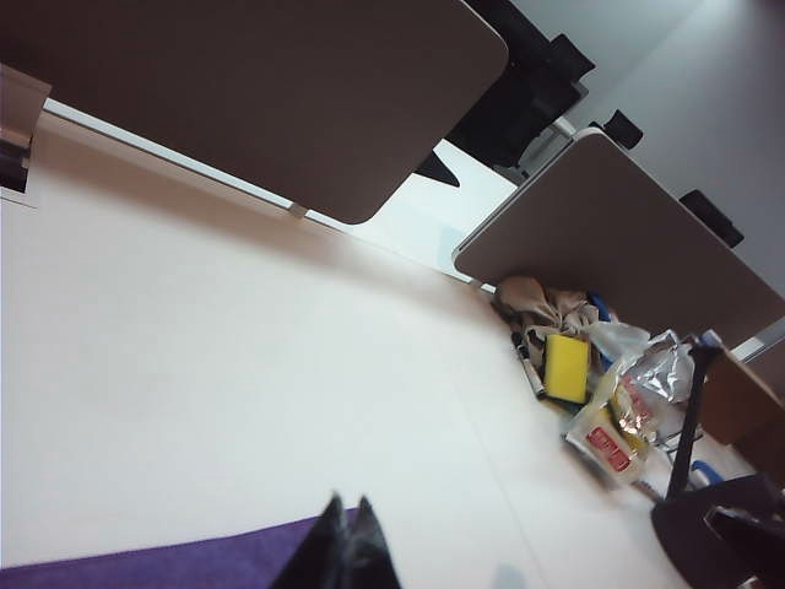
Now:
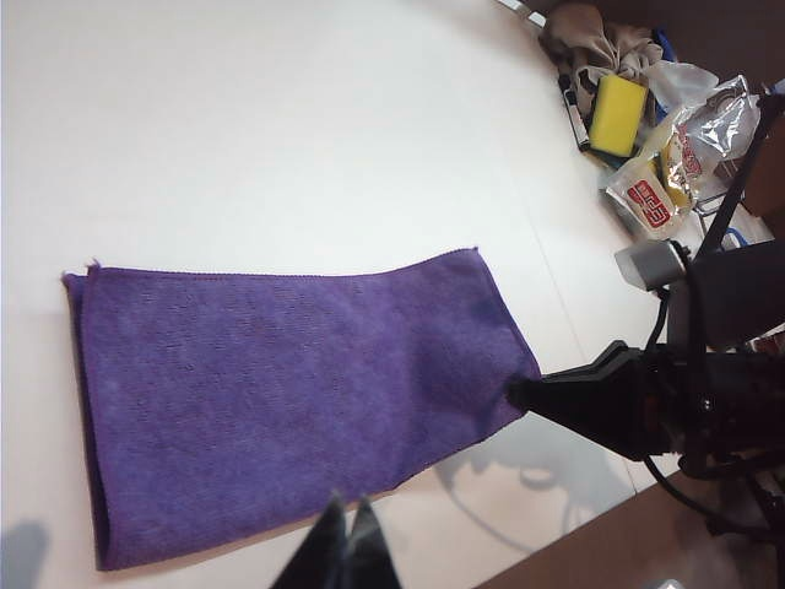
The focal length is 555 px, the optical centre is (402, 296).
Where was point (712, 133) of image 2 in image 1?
[654, 380]
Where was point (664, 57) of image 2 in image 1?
[600, 315]
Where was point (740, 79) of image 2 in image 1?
[669, 333]
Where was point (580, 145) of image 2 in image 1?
[538, 394]
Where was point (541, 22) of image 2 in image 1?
[492, 290]
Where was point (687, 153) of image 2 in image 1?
[636, 399]
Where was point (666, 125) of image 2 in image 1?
[611, 375]
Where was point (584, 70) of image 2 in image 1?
[531, 330]
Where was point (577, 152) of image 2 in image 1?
[535, 401]
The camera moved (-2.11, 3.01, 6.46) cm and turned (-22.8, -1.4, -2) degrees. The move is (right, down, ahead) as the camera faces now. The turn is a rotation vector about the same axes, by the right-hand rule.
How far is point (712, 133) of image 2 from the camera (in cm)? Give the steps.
Same point in image 1: (654, 380)
Lens distortion: small
With the camera's turn undone = (654, 380) rotated by (22.8, 1.4, 2) degrees = (676, 165)
Shift in x = 676 - 712 = -36 px
Pixels from centre = 676 - 402 = 274 px
Depth = (focal length · move right - pixels from centre · move ahead) / shift = (555 · (-2.11) - 274 · 6.46) / (-36) = (-1171.05 - 1770.04) / (-36) = -2941.09 / (-36) = 81.7 cm
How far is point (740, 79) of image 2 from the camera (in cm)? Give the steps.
Same point in image 1: (669, 333)
Lens distortion: small
With the camera's turn undone = (669, 333) rotated by (22.8, 1.4, 2) degrees = (703, 115)
Shift in x = 703 - 740 = -37 px
Pixels from centre = 703 - 402 = 301 px
Depth = (focal length · move right - pixels from centre · move ahead) / shift = (555 · (-2.11) - 301 · 6.46) / (-37) = (-1171.05 - 1944.46) / (-37) = -3115.51 / (-37) = 84.2 cm
